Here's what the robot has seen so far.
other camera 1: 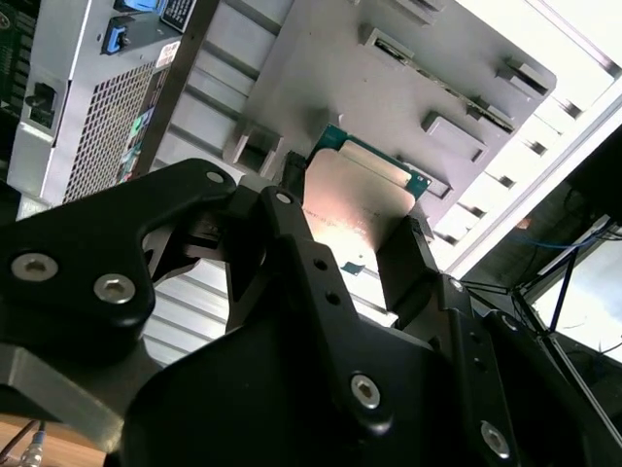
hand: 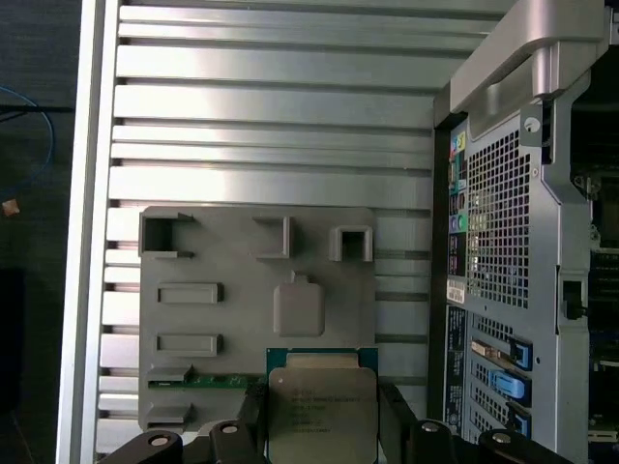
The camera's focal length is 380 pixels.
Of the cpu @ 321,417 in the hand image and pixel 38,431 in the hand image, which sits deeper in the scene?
The more distant is pixel 38,431 in the hand image.
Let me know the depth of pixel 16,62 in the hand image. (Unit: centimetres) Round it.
It's about 122 cm away.
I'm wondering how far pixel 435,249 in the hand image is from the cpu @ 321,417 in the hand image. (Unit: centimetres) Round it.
They're about 24 cm apart.
